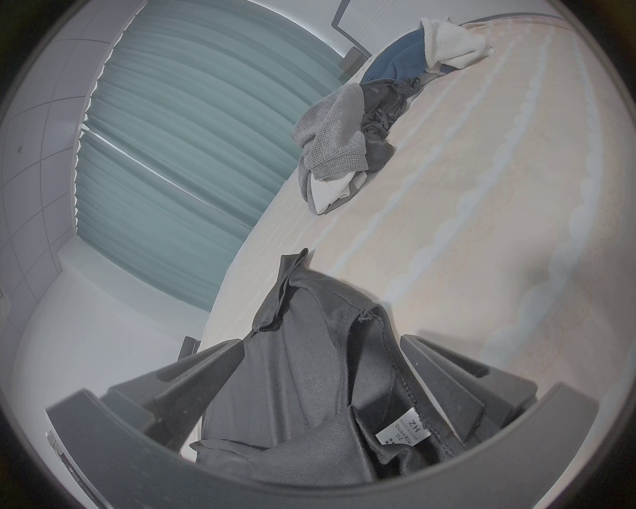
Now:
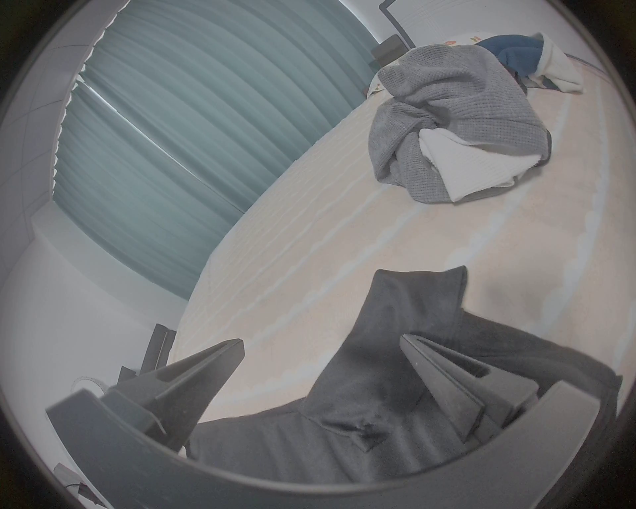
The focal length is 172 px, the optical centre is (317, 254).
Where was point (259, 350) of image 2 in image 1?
[246, 312]
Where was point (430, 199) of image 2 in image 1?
[316, 213]
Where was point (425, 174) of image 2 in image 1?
[311, 199]
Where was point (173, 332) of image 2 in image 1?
[199, 342]
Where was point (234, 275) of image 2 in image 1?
[240, 277]
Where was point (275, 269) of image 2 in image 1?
[259, 267]
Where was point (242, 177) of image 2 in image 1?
[246, 199]
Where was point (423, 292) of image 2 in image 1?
[290, 261]
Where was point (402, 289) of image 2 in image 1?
[285, 261]
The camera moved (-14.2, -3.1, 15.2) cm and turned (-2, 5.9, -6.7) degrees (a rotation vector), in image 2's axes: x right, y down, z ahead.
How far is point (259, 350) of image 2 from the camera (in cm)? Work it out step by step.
In image 1: (246, 312)
Lens distortion: too large to triangulate
Estimated depth: about 21.6 cm
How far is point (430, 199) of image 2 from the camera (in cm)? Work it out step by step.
In image 1: (316, 213)
Lens distortion: too large to triangulate
Estimated depth: about 15.2 cm
